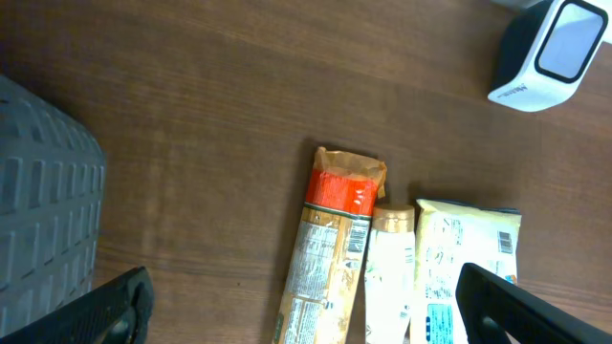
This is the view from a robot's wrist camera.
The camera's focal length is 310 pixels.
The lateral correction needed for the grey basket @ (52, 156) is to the left.
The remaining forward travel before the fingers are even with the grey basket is 10.1 cm.
